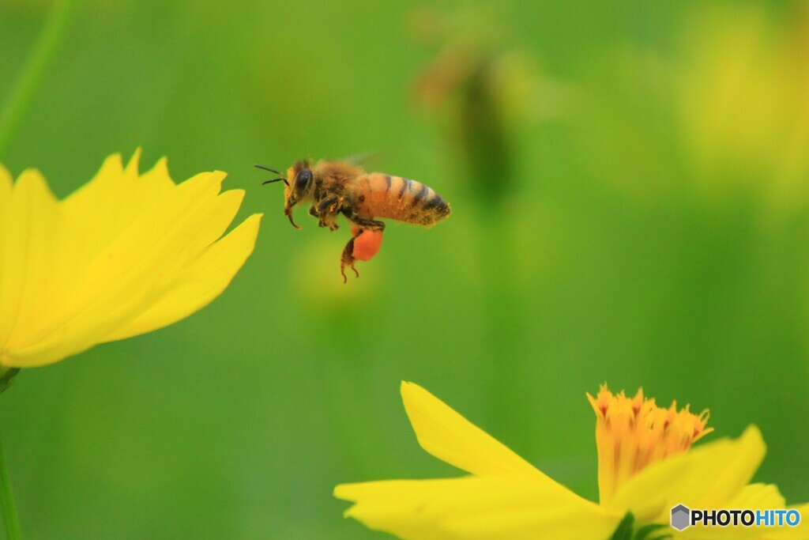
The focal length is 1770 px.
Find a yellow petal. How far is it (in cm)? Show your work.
Position in the image: (131, 272)
Endpoints: (21, 366), (223, 175)
Size in pixels = √((223 - 21)² + (366 - 175)²) = 278 px
True size ≈ 2.1 cm
Depth = focal length × true size / size in pixels = 1770 × 2.1 / 278 = 13.4 cm
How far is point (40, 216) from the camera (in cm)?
13.8
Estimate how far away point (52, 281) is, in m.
0.138
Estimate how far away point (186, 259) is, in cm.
13.4
